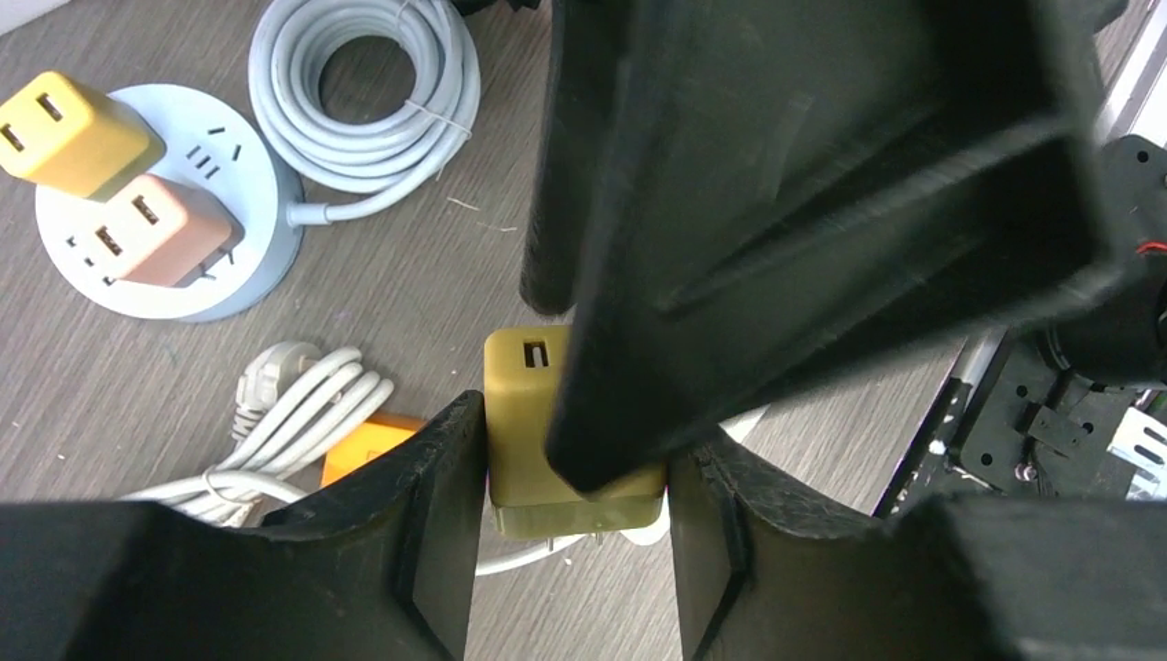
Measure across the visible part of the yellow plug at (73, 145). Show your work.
Actual size ≈ 4.3 cm
Edges: (54, 188), (99, 92)
Size in pixels = sqrt((99 - 54)^2 + (188 - 92)^2) = 106 px
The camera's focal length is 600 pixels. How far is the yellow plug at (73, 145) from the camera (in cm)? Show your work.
Depth = focal length * actual size / size in pixels = 600 * 4.3 / 106 = 24.3 cm
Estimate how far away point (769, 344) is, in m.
0.079
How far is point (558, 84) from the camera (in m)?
0.128
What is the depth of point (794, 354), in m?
0.081
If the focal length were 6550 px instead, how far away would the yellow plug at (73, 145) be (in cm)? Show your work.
Depth = focal length * actual size / size in pixels = 6550 * 4.3 / 106 = 265.7 cm
